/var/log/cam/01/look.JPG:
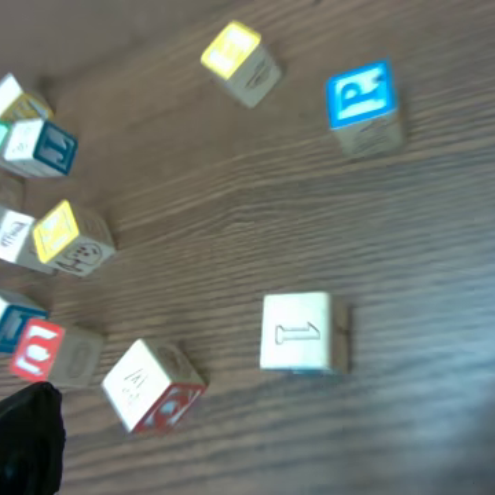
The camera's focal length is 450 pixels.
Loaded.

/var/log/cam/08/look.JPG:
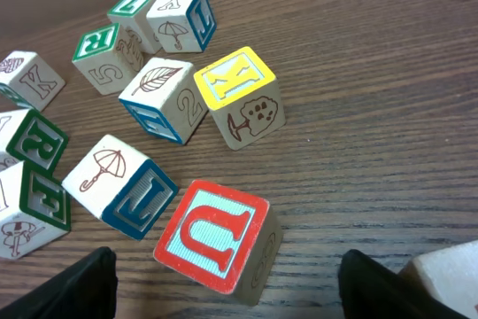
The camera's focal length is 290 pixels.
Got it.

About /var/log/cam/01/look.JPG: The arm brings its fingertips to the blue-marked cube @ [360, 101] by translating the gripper 0.029 meters right, 0.046 meters up and 0.141 meters forward.
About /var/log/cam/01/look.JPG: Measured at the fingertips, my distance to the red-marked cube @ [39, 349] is 0.195 meters.
